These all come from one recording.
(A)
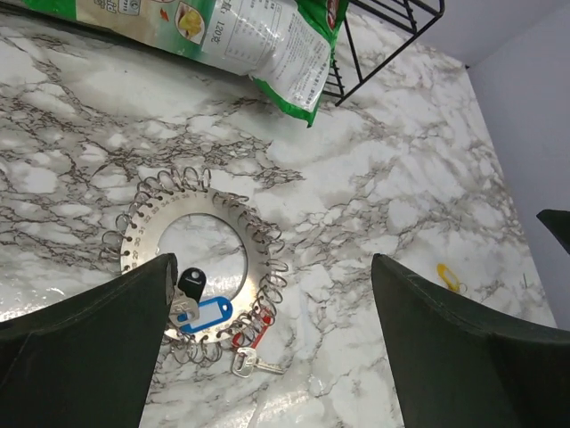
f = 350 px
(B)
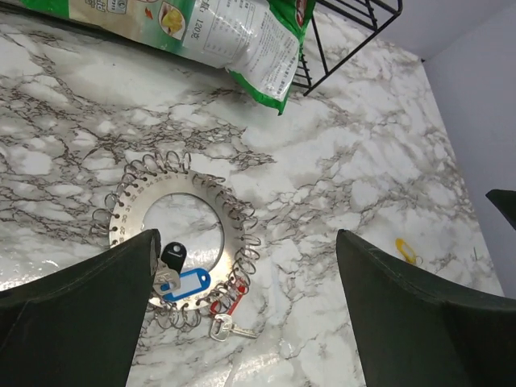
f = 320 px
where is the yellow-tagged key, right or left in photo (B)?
right
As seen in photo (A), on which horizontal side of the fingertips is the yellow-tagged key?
right
